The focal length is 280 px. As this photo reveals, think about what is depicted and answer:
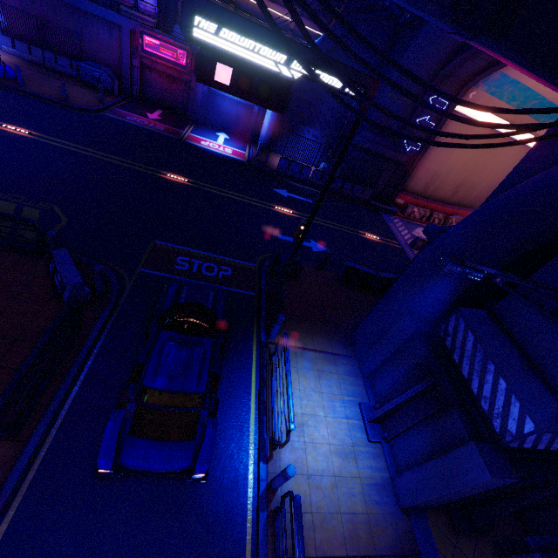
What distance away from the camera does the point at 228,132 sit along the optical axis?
2434 centimetres

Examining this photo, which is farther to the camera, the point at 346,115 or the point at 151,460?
the point at 346,115

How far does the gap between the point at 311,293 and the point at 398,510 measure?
23.5 ft

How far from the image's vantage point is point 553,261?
5637 millimetres

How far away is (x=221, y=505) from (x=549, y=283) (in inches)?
319

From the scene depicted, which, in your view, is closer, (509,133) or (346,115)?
(509,133)

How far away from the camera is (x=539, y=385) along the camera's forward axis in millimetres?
5340

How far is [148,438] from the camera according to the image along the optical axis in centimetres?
509

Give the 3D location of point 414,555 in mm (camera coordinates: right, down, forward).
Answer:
(2999, 6124, 6172)

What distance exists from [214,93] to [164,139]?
7656 millimetres

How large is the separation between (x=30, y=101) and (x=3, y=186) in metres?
9.61

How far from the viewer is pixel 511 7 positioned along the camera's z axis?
478 centimetres

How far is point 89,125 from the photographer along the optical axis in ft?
53.5

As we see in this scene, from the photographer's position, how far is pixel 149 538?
16.9 ft

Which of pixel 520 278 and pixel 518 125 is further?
pixel 518 125

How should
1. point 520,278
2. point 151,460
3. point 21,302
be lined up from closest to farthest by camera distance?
point 520,278 → point 151,460 → point 21,302

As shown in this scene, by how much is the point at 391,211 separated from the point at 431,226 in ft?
41.8

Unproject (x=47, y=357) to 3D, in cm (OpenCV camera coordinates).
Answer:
(-546, 184, 659)

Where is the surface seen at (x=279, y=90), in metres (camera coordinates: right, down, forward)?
(0.01, -5.24, 7.75)

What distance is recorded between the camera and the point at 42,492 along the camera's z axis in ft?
16.8

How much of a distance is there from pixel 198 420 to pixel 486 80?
25173mm

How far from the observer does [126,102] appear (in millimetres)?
21203

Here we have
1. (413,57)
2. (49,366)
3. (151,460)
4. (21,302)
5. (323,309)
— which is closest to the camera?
(151,460)
